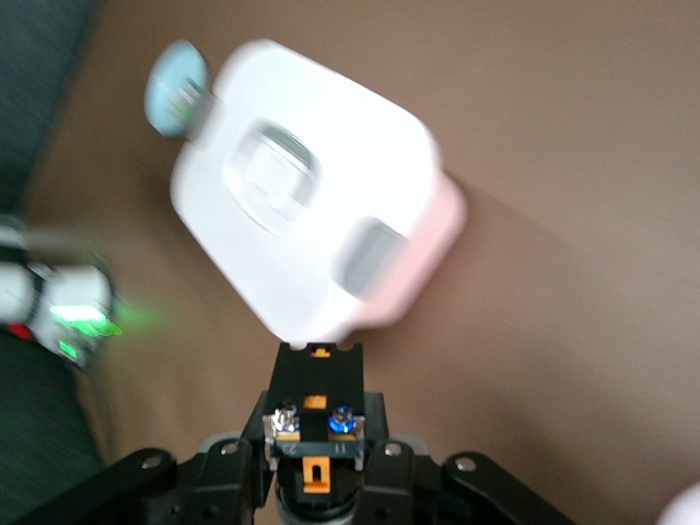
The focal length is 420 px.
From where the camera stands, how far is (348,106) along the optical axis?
0.40 metres

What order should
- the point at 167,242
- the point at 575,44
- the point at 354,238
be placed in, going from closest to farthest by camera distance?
the point at 354,238 → the point at 575,44 → the point at 167,242

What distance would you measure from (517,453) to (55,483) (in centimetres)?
87.8

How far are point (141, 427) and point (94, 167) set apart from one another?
27.00 inches

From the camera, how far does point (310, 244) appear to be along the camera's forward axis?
1.314ft

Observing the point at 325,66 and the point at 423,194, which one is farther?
the point at 325,66

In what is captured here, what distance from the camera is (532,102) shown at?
447 mm

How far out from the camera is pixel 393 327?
0.51m

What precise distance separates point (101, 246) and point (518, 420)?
38.66 inches

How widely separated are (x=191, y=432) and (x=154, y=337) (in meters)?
0.21

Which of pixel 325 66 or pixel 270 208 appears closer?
pixel 270 208

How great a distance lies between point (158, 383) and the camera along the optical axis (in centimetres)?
78.0

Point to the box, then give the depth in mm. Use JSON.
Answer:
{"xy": [305, 208], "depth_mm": 409}

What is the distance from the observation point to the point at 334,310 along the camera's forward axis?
375 mm

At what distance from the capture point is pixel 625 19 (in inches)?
15.97

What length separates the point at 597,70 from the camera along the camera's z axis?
413 millimetres

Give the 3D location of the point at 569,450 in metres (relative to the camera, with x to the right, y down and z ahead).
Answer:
(0.197, 0.169, 0.382)

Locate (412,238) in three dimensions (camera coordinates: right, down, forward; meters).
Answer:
(0.055, -0.023, 0.385)
